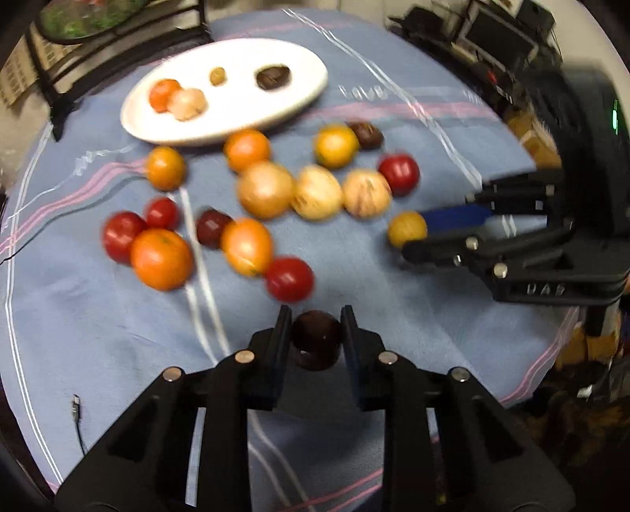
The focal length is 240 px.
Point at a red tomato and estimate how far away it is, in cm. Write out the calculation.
Location: (290, 279)
Edges: (270, 266), (310, 294)
Apparent size = √((310 − 270)² + (294 − 266)²) = 49 px
Actual size ≈ 3.1 cm
Depth = focal length × actual size ÷ apparent size = 240 × 3.1 ÷ 49 = 15.2 cm
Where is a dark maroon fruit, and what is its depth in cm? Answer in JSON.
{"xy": [315, 339], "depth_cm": 11.1}
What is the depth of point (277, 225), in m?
0.186
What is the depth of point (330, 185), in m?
0.170
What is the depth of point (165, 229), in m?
0.159
